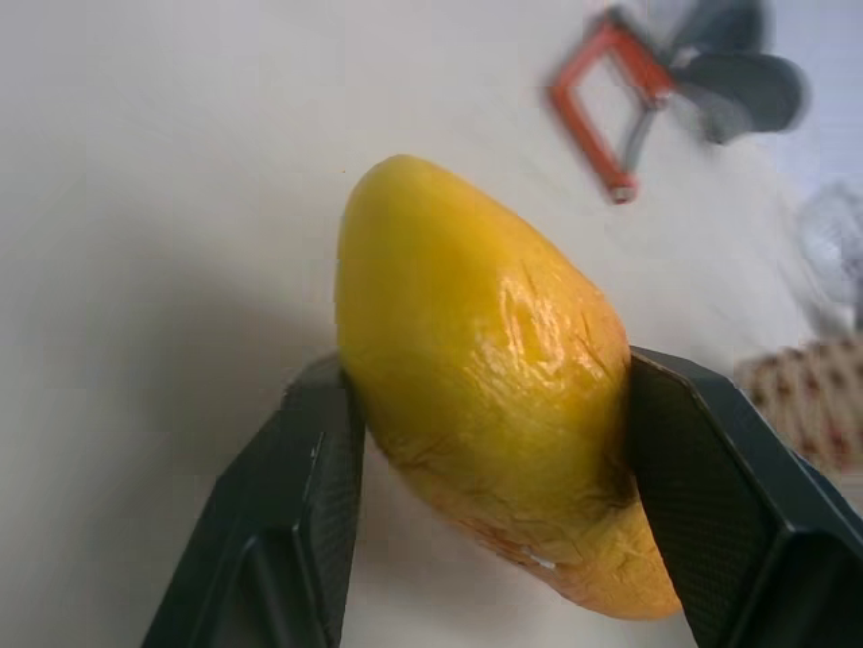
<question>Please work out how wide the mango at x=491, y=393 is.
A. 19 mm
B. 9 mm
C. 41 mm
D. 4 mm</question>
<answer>C. 41 mm</answer>
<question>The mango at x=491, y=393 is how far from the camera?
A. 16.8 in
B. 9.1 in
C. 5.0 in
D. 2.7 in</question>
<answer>D. 2.7 in</answer>
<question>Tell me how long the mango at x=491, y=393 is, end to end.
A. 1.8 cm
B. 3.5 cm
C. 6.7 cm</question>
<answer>C. 6.7 cm</answer>
